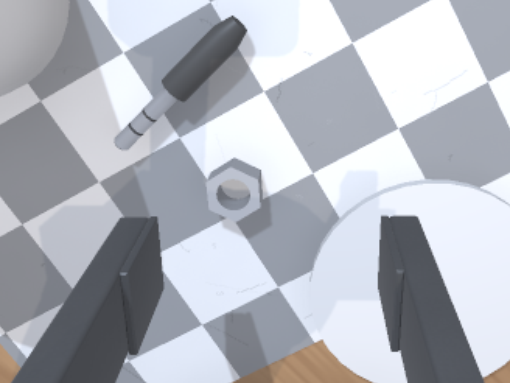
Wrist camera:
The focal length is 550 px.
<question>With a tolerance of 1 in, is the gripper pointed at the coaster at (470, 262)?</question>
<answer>no</answer>
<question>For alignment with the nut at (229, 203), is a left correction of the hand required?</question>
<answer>yes</answer>
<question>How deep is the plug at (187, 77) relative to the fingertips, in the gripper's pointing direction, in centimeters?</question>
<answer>4.6 cm</answer>
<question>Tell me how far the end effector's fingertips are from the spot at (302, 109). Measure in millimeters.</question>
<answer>63 mm</answer>
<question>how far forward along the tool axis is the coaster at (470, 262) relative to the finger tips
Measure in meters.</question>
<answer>0.049 m</answer>
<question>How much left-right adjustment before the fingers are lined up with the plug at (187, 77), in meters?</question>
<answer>left: 0.030 m</answer>
